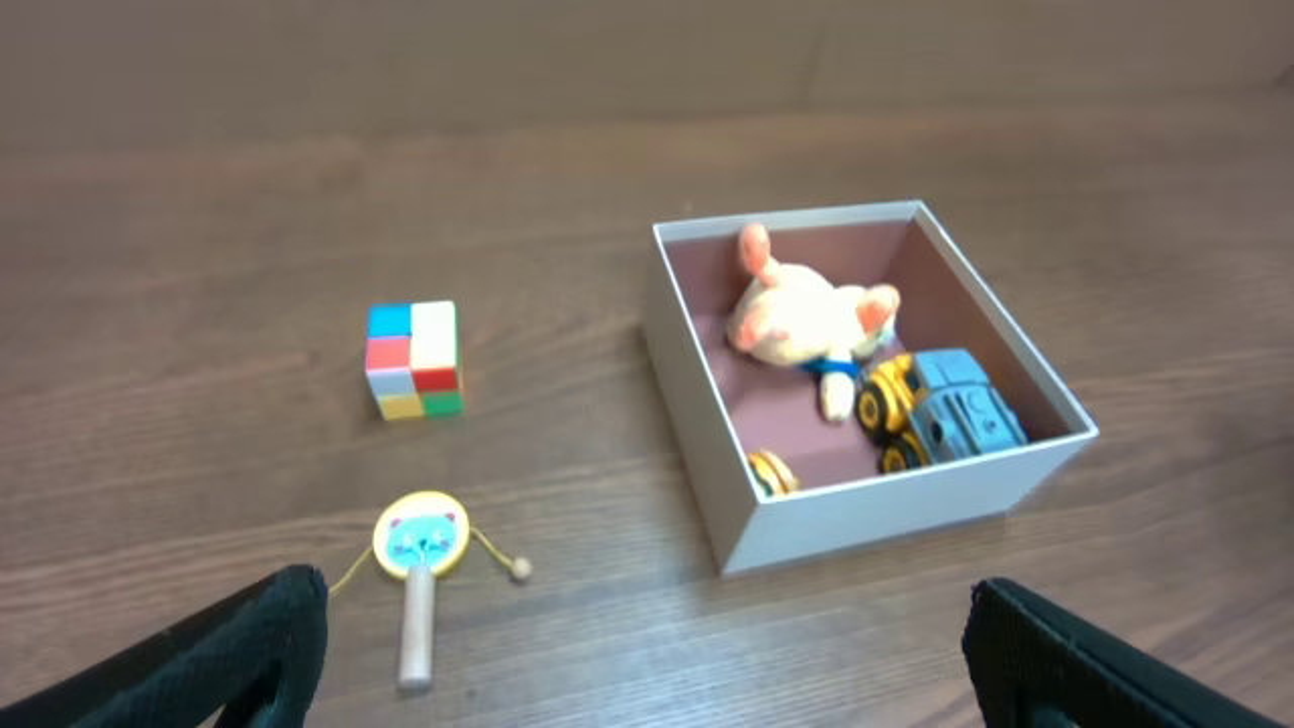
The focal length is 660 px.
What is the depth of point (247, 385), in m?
0.409
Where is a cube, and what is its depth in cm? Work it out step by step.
Pixel: (411, 354)
Edges: (411, 305), (416, 418)
Span in pixels = sqrt((416 - 411)^2 + (418 - 305)^2) = 113 px
Physical span: about 6.9 cm
Distance from the camera = focal length * physical span / span in pixels = 660 * 6.9 / 113 = 40.3 cm
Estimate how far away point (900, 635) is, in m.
0.353
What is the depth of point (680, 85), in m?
0.616
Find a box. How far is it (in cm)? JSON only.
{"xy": [743, 403], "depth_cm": 43.7}
